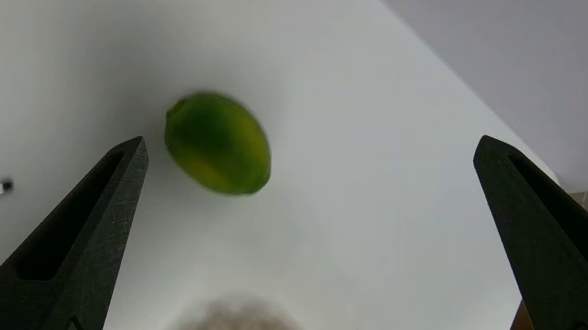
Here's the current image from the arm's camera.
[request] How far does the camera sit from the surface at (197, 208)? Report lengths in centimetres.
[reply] 34.3 centimetres
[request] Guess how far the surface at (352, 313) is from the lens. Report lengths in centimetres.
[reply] 37.8 centimetres
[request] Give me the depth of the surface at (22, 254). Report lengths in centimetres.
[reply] 7.5 centimetres
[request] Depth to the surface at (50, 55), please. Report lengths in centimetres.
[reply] 32.0 centimetres
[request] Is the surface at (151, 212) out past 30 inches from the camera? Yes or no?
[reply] no
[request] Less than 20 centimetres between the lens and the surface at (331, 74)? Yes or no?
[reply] no
